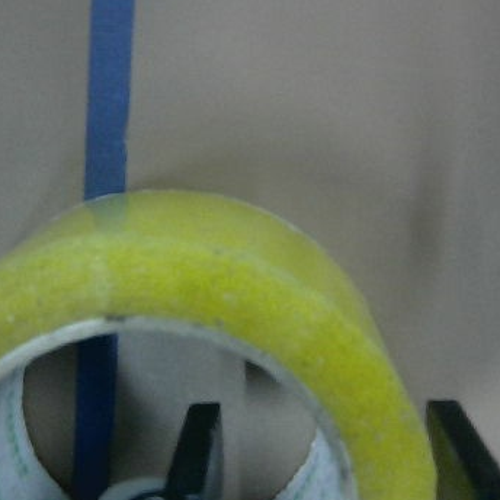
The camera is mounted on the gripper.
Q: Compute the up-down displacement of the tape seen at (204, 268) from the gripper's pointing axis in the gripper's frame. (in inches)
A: 2.0 up
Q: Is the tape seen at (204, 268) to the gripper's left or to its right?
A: left
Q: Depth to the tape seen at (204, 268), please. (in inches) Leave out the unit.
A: 4.6
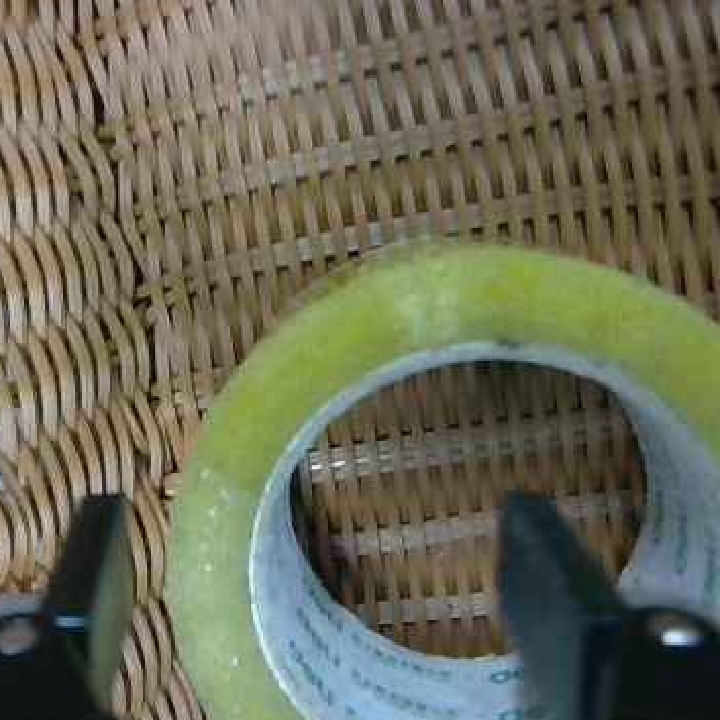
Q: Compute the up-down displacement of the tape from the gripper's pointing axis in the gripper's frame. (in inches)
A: 1.7 down
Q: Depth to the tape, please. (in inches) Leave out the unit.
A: 7.3
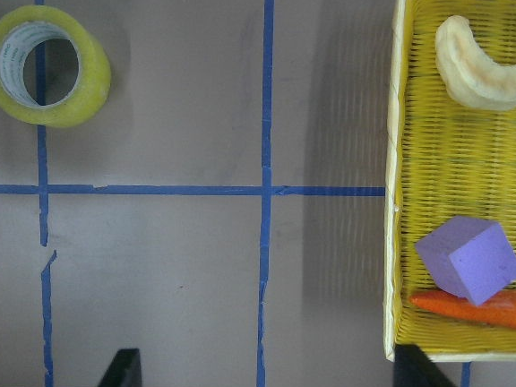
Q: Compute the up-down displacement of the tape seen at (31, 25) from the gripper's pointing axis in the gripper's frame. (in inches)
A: 8.1 up
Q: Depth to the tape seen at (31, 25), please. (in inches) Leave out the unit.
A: 15.7
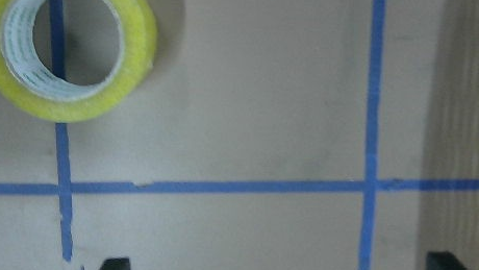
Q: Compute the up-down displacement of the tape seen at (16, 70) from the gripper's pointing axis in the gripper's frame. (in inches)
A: 2.2 up
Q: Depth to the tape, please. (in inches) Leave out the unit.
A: 12.8
